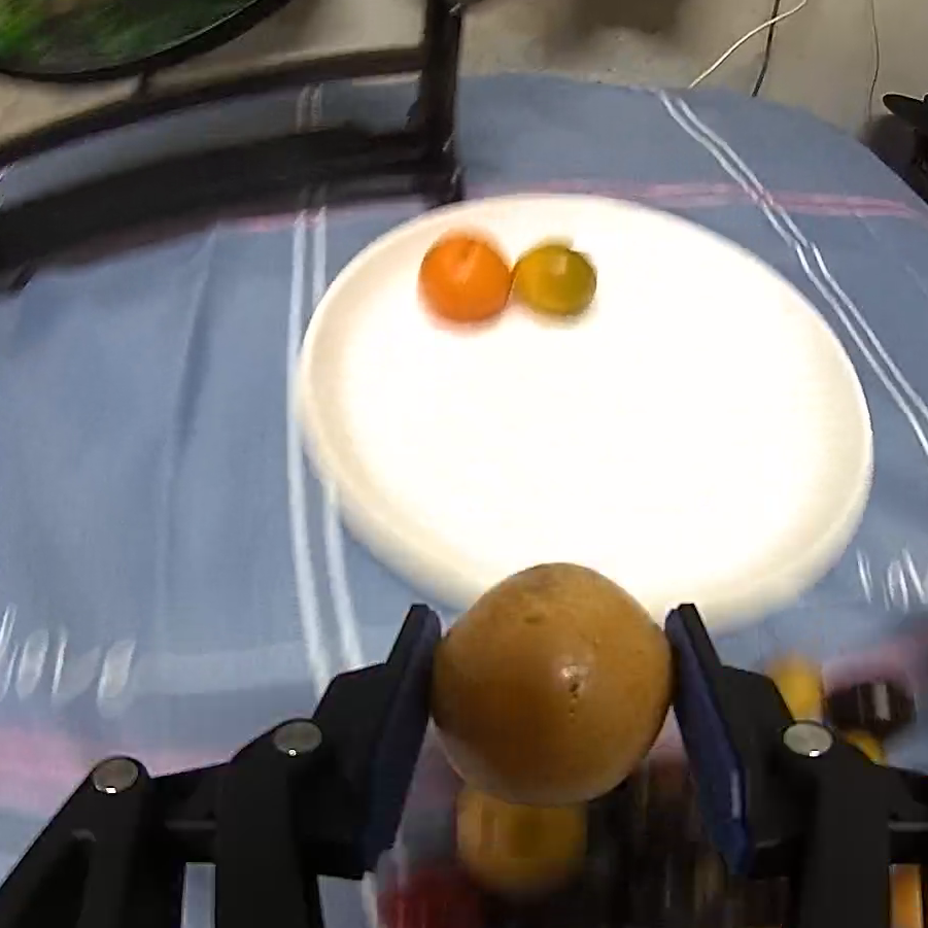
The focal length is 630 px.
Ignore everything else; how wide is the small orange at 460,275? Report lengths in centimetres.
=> 4.4 cm.
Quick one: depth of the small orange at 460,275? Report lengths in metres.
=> 0.286 m.
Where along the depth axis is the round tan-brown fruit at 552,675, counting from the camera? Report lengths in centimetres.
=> 9.7 cm.
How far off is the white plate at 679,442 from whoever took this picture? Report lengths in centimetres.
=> 28.2 cm.
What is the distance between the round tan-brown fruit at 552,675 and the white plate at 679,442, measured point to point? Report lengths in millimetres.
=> 198 mm.
